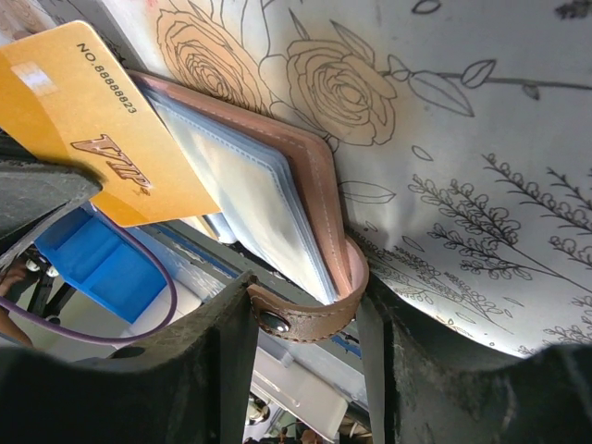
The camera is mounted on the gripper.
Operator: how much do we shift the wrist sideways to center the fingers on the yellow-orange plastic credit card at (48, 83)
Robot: 7.8cm left
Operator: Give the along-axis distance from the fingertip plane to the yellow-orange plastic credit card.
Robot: 2.8cm
